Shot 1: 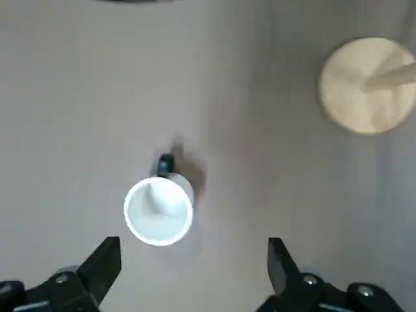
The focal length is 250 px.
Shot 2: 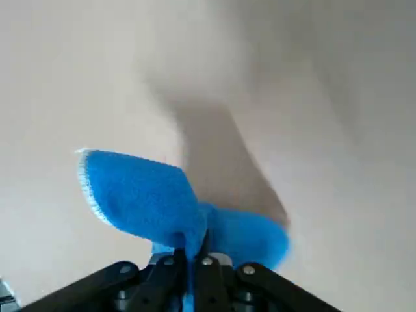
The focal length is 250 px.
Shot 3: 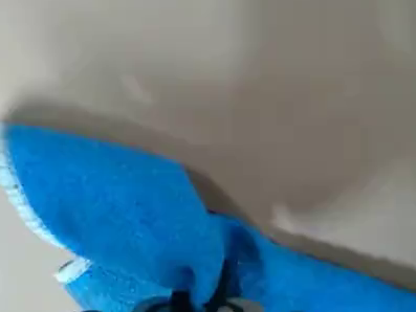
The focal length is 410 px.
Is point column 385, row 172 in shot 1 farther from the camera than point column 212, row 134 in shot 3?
Yes

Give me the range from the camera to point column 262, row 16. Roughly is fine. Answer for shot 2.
214 mm

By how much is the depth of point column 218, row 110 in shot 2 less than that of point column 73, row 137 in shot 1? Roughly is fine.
175 mm

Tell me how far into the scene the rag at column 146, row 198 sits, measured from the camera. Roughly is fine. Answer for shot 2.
132 mm

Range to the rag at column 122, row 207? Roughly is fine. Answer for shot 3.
134 mm

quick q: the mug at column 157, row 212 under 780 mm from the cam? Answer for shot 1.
Yes

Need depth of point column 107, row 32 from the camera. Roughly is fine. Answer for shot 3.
136 mm

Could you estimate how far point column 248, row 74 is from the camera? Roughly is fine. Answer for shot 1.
404 mm

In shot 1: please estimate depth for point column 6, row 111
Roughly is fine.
420 mm

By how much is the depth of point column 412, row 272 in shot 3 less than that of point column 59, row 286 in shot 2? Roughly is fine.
224 mm

